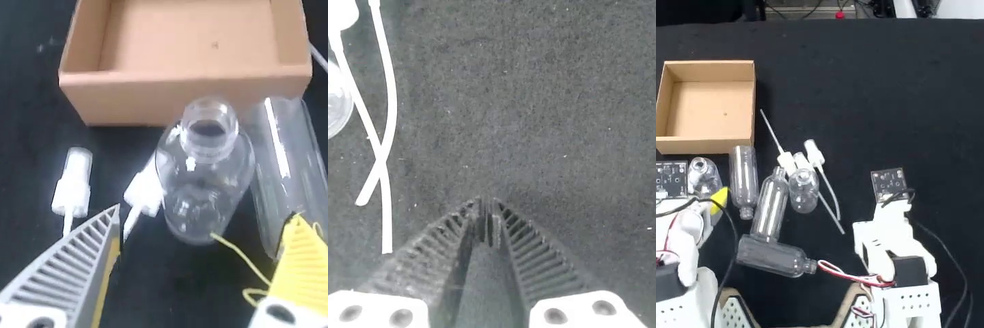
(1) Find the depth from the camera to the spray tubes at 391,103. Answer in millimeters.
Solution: 178 millimeters.
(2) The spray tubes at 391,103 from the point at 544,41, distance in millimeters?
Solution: 94 millimeters.
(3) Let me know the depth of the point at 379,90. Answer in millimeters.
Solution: 178 millimeters.
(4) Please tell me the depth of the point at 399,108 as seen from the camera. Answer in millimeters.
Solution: 179 millimeters.
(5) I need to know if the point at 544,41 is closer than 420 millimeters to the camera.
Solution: Yes.
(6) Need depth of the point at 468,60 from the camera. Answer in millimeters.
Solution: 178 millimeters.
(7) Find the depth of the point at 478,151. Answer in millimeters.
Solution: 177 millimeters.
